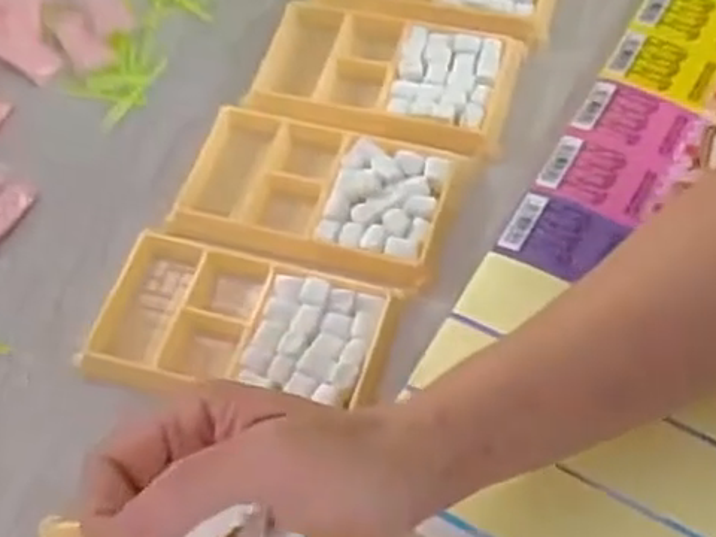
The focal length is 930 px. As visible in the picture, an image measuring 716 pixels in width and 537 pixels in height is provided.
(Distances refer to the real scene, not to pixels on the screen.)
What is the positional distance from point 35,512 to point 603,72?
0.344 meters

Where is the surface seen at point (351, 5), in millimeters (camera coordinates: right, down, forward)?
(-4, -148, 521)

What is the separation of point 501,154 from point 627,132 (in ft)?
0.207

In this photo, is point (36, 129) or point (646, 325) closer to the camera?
point (646, 325)

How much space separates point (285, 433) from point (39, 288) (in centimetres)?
21.0

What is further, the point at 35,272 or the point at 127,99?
the point at 127,99

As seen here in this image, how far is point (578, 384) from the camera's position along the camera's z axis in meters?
0.328

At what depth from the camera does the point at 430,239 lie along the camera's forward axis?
43.2 centimetres

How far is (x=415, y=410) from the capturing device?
1.049ft

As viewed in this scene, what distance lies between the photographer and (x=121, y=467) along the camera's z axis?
308 millimetres

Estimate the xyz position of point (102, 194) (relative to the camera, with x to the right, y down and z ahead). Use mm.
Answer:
(-132, -38, 484)

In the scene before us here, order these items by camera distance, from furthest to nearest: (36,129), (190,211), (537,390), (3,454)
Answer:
1. (36,129)
2. (190,211)
3. (3,454)
4. (537,390)

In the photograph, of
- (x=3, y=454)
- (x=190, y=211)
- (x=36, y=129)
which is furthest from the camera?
(x=36, y=129)

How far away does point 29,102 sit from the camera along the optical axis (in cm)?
51.2

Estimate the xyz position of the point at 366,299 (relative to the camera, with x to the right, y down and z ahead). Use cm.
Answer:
(0.4, 1.4, 41.7)

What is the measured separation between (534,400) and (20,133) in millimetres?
319

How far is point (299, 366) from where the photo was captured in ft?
1.340

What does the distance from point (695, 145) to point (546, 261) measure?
104 millimetres

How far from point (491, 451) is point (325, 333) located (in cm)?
11.6

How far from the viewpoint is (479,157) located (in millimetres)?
467

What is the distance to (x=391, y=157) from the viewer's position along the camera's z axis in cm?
45.9

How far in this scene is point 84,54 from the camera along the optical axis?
20.75 inches

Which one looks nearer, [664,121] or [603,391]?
[603,391]
